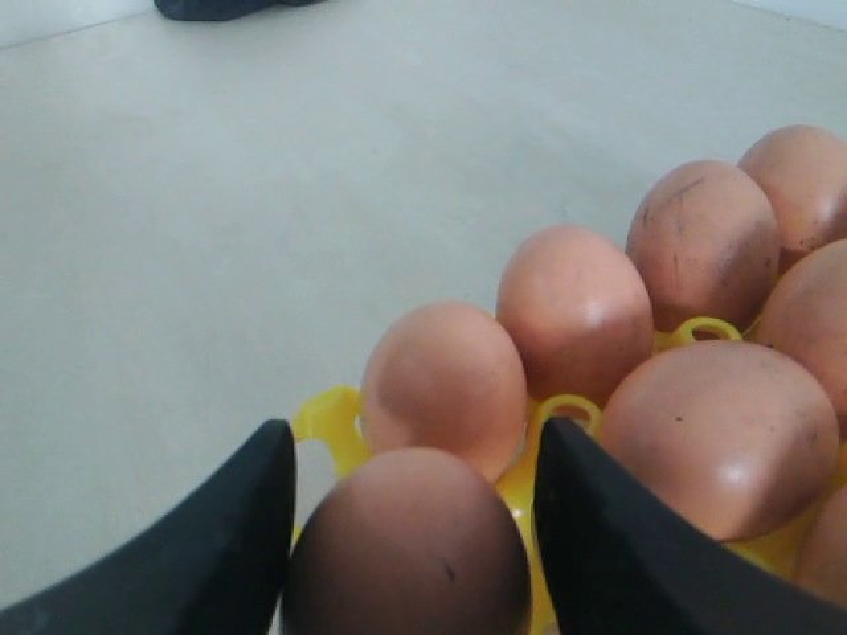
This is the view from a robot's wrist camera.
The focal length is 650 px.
If an ultrasonic sensor beside the lens pinged both, which echo would return first: the orange-brown egg at (442, 382) or the brown egg at (410, 549)?
A) the orange-brown egg B) the brown egg
B)
Flicking between left and right images of a stereo camera here, which would appear to jump more: the brown egg at (410, 549) or the orange-brown egg at (442, 382)?
A) the brown egg B) the orange-brown egg
A)
